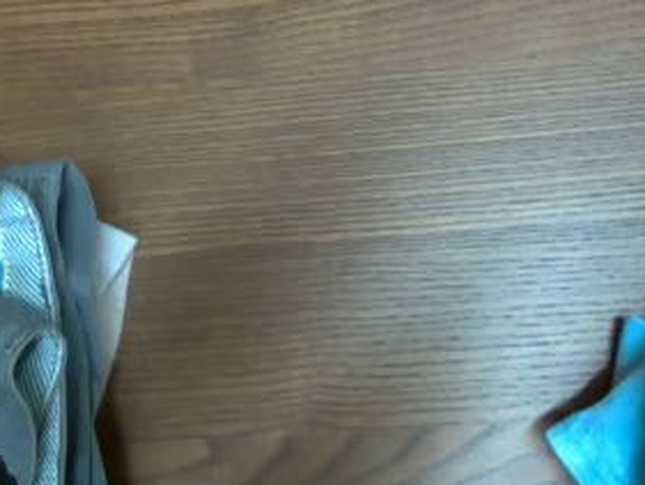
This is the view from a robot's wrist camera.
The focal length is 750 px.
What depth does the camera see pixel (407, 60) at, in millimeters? The camera is 364 millimeters from pixel (407, 60).
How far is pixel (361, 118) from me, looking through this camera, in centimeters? Roughly 36.3 centimeters.
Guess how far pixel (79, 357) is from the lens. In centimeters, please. I'd say 31.7 centimeters.
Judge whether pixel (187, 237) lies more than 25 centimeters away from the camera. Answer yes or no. yes
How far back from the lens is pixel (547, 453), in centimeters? It's about 33.7 centimeters away.
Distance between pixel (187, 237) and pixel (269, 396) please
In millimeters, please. Around 85 millimeters.
